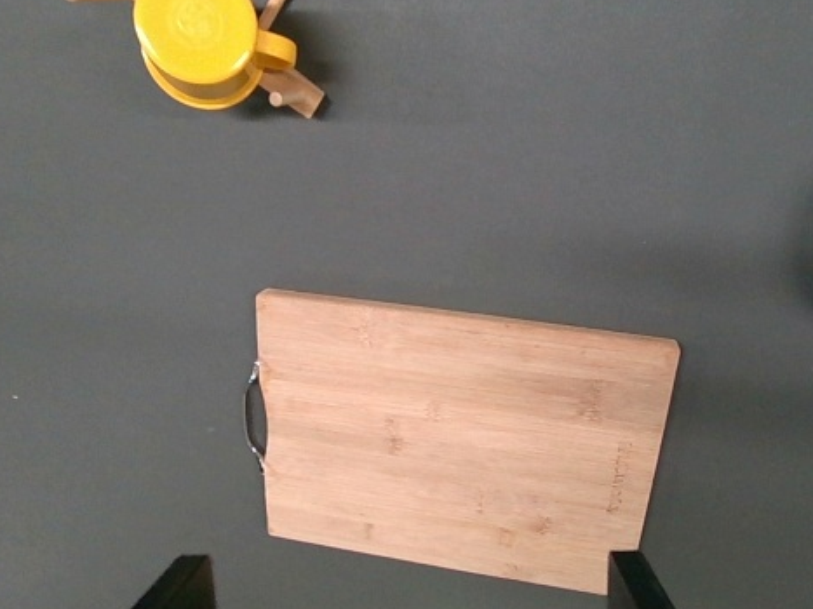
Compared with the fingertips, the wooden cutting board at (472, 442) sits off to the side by 2.3 centimeters to the right.
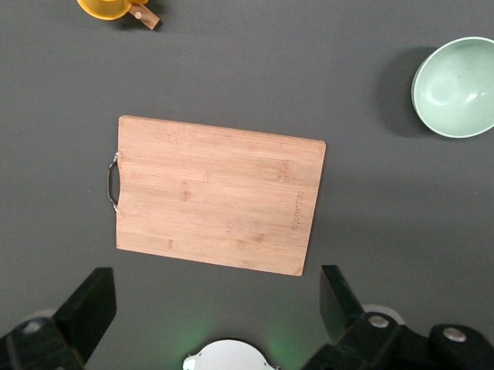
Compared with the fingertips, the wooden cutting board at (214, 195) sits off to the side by 3.3 centimeters to the left.
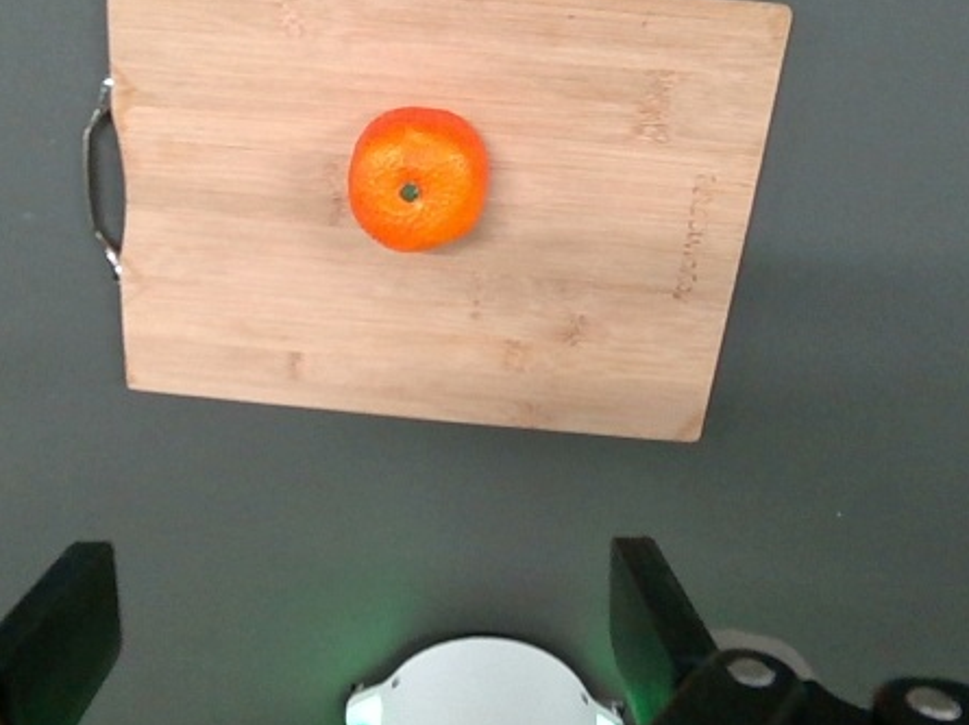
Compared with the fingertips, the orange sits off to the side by 0.9 centimeters to the right.
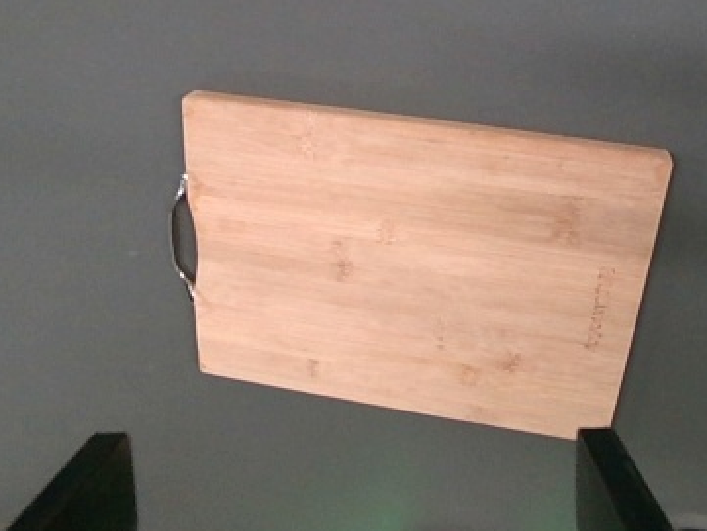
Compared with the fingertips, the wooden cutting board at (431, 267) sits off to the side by 2.8 centimeters to the right.
